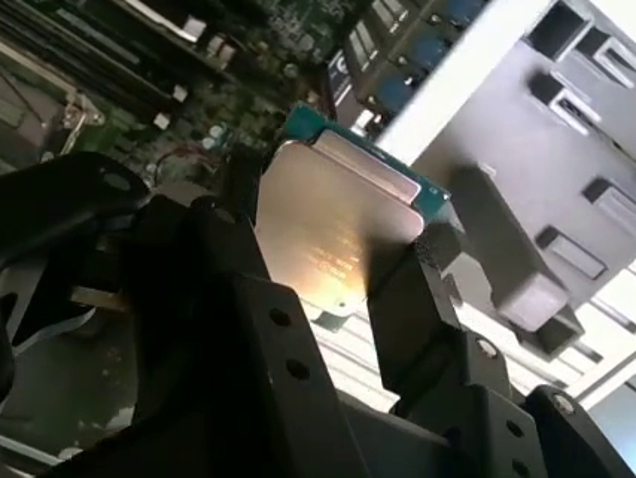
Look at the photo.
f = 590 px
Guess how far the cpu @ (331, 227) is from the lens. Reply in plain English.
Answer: That's 14.4cm.
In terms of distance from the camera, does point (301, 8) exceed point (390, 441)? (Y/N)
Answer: Y
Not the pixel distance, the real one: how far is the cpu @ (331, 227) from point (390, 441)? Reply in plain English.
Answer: The distance is about 6.9cm.
